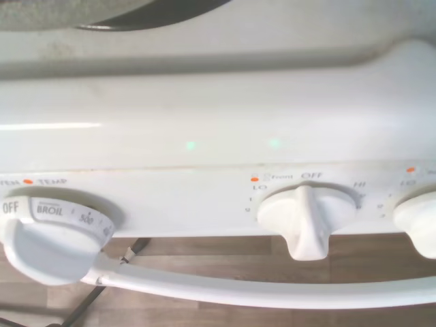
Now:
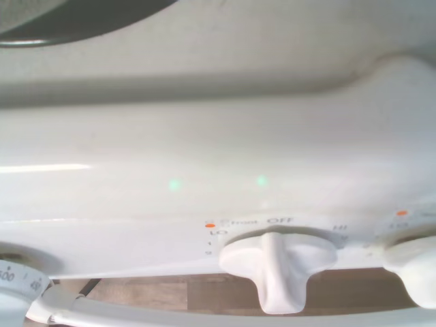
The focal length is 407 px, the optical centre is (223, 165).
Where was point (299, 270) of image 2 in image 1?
[325, 221]
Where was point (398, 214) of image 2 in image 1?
[407, 170]
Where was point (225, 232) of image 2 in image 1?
[265, 187]
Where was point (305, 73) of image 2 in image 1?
[335, 53]
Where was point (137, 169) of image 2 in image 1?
[207, 124]
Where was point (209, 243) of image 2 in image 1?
[250, 199]
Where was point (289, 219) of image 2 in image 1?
[319, 174]
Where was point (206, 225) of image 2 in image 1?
[251, 179]
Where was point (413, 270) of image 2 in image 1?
[419, 224]
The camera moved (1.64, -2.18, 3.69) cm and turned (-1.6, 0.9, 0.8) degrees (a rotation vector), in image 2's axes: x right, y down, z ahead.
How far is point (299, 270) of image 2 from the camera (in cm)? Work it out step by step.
Match in image 1: (325, 221)
Lens distortion: small
Corrected for the turn = (325, 221) rotated by (1.6, -0.9, -0.8) degrees = (319, 208)
Shift in y = 208 - 270 = -62 px
Pixels from centre = 208 - 165 = 43 px
Depth = (focal length · move down - pixels from centre · move ahead) / shift = (407 · (-2.18) - 43 · 3.69) / (-62) = (-887.26 - 158.67) / (-62) = -1045.93 / (-62) = 16.9 cm
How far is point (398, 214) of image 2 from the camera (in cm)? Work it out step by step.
Match in image 1: (407, 170)
Lens distortion: small
Corrected for the turn = (407, 170) rotated by (1.6, -0.9, -0.8) degrees = (399, 156)
Shift in y = 156 - 214 = -58 px
Pixels from centre = 156 - 165 = -9 px
Depth = (focal length · move down - pixels from centre · move ahead) / shift = (407 · (-2.18) - (-9) · 3.69) / (-58) = (-887.26 - (-33.21)) / (-58) = -854.05 / (-58) = 14.7 cm
